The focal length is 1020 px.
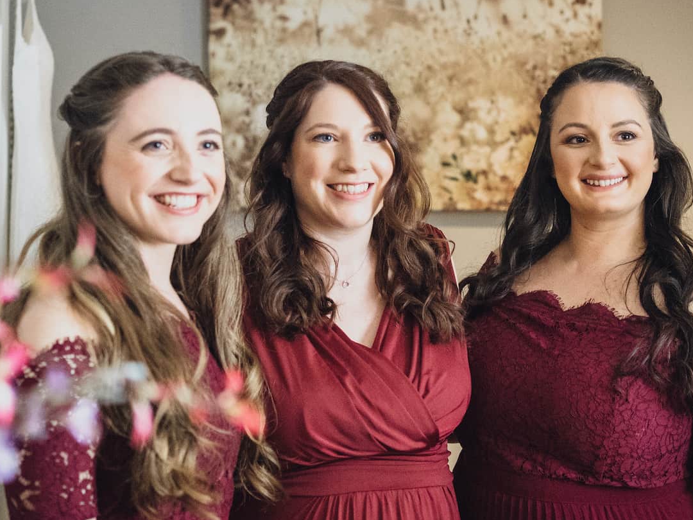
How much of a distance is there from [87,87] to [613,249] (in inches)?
39.4

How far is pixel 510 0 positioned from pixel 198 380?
219 centimetres

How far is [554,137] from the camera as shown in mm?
1880

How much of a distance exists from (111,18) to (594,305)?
1856mm

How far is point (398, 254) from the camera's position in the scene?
1.85 m

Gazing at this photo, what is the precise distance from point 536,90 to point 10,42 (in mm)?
1604

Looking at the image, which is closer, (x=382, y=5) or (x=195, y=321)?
(x=195, y=321)

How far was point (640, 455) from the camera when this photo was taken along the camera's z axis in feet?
5.61

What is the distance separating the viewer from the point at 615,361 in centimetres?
173

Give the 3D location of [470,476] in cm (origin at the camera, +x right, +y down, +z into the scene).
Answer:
(22, 39, 188)

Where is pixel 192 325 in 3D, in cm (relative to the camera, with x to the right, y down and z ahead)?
(-22, 9, 146)

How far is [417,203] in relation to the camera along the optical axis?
6.19 ft

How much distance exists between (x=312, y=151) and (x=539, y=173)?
500 mm

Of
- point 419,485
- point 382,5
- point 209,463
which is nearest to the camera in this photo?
point 209,463

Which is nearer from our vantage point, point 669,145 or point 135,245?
point 135,245

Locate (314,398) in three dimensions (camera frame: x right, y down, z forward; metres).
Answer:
(-0.05, 0.22, 1.64)

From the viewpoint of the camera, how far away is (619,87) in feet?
6.04

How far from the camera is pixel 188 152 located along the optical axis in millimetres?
1371

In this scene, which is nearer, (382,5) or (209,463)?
(209,463)

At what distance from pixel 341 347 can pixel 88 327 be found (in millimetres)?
562

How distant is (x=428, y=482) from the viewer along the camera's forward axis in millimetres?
1699

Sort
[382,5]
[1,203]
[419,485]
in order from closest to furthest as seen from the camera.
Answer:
[419,485], [1,203], [382,5]

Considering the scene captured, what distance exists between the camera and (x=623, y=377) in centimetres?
172
